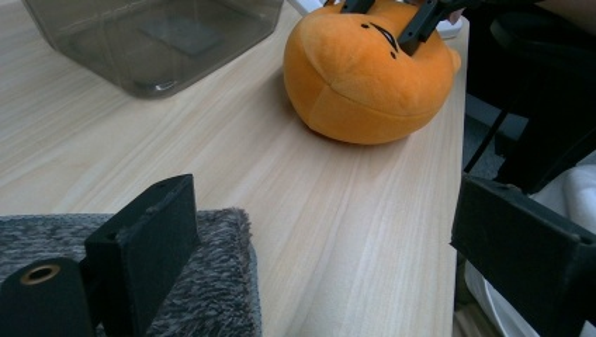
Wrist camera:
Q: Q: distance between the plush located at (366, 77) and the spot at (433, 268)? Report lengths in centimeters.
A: 12.9 cm
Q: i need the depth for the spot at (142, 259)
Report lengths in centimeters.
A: 6.7 cm
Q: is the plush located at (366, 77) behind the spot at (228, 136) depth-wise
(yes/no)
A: no
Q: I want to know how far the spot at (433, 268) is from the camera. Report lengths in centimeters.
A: 19.2 cm
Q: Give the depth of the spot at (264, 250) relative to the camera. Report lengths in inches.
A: 7.0 in
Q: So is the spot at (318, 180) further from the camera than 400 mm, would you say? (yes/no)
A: no
